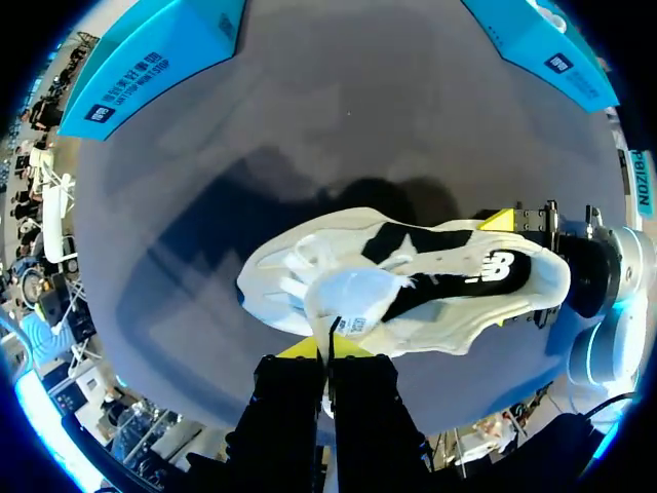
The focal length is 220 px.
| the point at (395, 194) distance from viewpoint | 204 millimeters |
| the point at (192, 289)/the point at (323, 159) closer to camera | the point at (323, 159) |
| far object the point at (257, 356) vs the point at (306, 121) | the point at (257, 356) |
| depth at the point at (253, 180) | 215 millimeters |
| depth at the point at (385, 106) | 188 millimeters |
